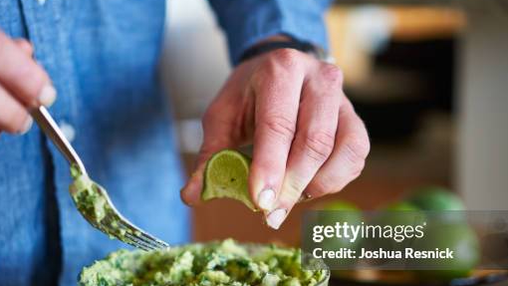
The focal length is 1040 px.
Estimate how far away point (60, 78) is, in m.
0.759
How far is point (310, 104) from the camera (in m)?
0.665
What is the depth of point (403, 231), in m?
0.799
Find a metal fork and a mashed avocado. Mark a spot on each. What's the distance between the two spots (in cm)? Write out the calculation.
Metal fork: pixel (73, 158), depth ≈ 63.1 cm
Mashed avocado: pixel (201, 273), depth ≈ 65.9 cm
Offset across the image ≈ 10.5 cm
Depth offset = 65.9 - 63.1 = 2.8 cm
Straight-line distance = √(offset across the image² + depth offset²) = √(10.5² + 2.8²) = 10.9 cm
